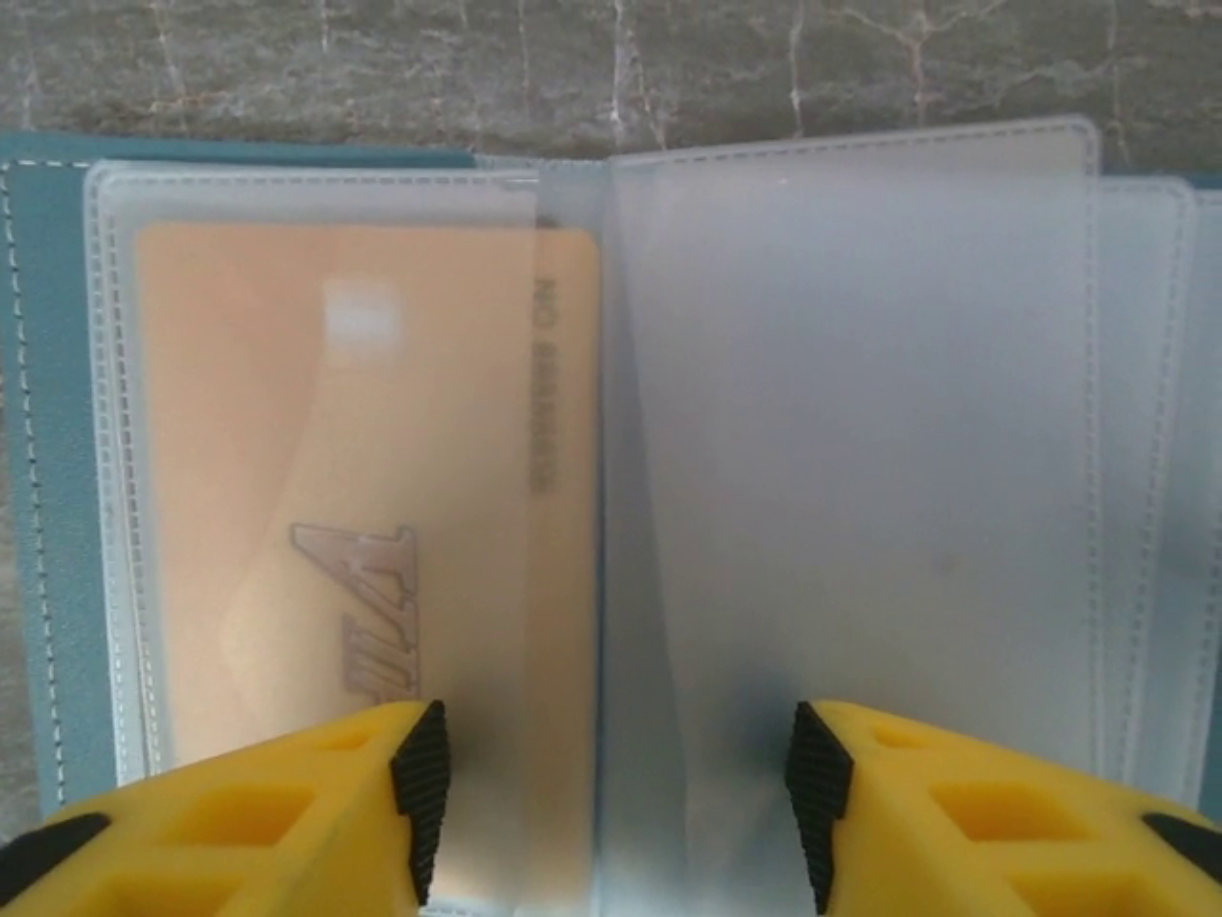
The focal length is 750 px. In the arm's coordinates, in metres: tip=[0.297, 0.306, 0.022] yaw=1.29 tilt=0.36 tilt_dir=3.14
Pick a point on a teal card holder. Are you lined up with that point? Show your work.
Teal card holder: at (39, 480)
Going straight down, the gripper lands at: (623, 723)
Gap right in the image ≈ -0.079 m
Gap up in the image ≈ 0.031 m
Image right, in the arm's axes = (cos(yaw), sin(yaw)) = (cos(1.29), sin(1.29)) = (0.277, 0.961)
Image up, in the arm's axes = (-sin(yaw), cos(yaw)) = (-0.961, 0.277)
Move = gap right · image right + gap up · image up = -0.079 · (0.277, 0.961) + 0.031 · (-0.961, 0.277) = (-0.052, -0.067) m
New position = tip + move = (0.297, 0.306) + (-0.052, -0.067) = (0.245, 0.239) m
Distance to move = √((-0.052)² + (-0.067)²) = 0.085 m
Lined up (within 0.02 m)? 0.085 ≥ 0.02, so no
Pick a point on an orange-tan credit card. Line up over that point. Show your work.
Orange-tan credit card: at (344, 480)
Going straight down, the gripper lands at: (623, 723)
Gap right in the image ≈ -0.034 m
Gap up in the image ≈ 0.032 m
Image right, in the arm's axes = (cos(yaw), sin(yaw)) = (cos(1.29), sin(1.29)) = (0.277, 0.961)
Image up, in the arm's axes = (-sin(yaw), cos(yaw)) = (-0.961, 0.277)
Move = gap right · image right + gap up · image up = -0.034 · (0.277, 0.961) + 0.032 · (-0.961, 0.277) = (-0.040, -0.024) m
New position = tip + move = (0.297, 0.306) + (-0.040, -0.024) = (0.257, 0.282) m
Distance to move = √((-0.040)² + (-0.024)²) = 0.047 m
Lined up already (within 0.02 m)? 0.047 ≥ 0.02, so no
